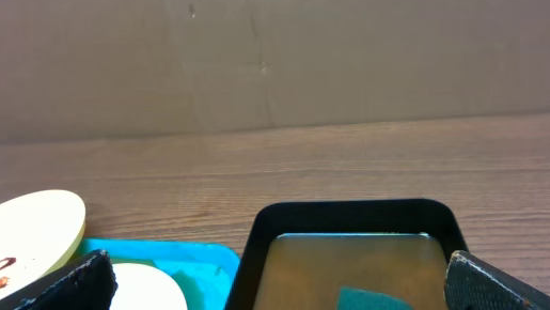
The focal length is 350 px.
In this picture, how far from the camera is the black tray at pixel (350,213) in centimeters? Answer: ~35.5cm.
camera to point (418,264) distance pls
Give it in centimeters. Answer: ~31.6cm.
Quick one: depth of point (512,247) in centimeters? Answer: ~32.0cm.
